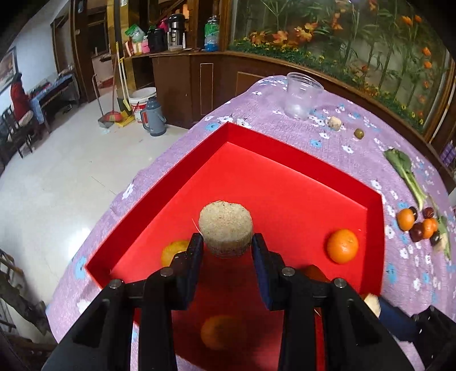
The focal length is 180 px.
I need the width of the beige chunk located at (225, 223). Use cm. ~3.3 centimetres
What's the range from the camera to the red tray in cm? ~19.2 centimetres
